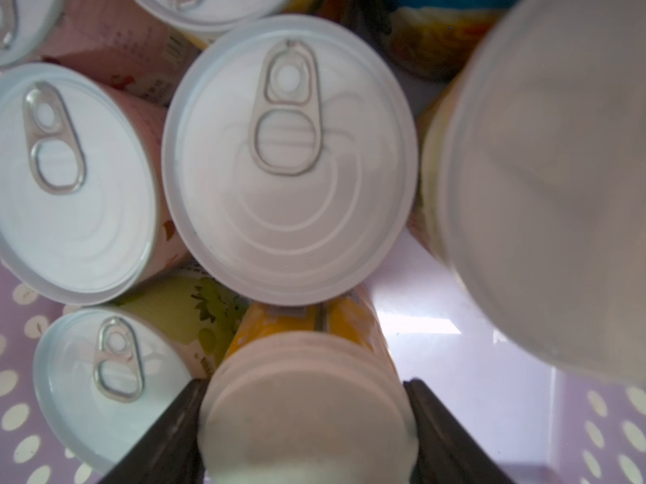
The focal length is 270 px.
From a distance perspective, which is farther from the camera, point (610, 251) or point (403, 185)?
point (403, 185)

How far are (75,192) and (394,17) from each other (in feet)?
0.406

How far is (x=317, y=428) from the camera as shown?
66 mm

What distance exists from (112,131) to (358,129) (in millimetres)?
81

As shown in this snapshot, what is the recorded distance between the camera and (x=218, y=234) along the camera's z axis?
3.50 inches

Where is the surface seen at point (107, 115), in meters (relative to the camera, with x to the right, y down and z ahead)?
(-0.071, -0.039, 0.086)

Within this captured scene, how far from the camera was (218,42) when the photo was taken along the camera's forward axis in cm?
7.7

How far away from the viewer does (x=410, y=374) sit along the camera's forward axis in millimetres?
157

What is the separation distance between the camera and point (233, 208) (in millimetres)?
86

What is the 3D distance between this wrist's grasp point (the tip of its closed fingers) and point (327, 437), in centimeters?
2.9

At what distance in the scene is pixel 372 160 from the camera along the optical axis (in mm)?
78

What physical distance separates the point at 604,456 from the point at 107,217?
24.4cm

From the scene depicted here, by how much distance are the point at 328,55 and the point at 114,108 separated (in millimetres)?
71

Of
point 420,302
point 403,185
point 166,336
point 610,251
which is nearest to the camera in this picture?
point 610,251

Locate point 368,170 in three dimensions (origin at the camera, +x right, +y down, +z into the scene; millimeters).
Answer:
(13, -19, 78)

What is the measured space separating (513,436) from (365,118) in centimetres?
18.2

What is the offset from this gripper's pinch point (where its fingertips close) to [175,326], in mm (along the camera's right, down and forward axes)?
(-56, -19, 12)

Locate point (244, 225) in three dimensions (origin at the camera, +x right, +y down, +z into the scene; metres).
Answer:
(-0.026, -0.005, 0.087)

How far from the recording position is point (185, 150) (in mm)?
85

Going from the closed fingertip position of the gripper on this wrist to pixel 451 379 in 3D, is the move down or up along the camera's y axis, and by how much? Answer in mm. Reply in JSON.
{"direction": "down", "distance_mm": 21}

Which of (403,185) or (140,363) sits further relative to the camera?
(140,363)

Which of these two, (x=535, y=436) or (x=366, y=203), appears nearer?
(x=366, y=203)

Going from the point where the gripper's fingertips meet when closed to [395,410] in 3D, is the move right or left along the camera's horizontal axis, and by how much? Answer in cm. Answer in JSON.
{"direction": "right", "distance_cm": 2.2}

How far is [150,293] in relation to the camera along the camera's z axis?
0.375 feet

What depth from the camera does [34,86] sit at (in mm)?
85

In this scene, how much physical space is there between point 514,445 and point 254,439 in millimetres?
166

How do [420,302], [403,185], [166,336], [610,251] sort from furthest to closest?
[420,302], [166,336], [403,185], [610,251]
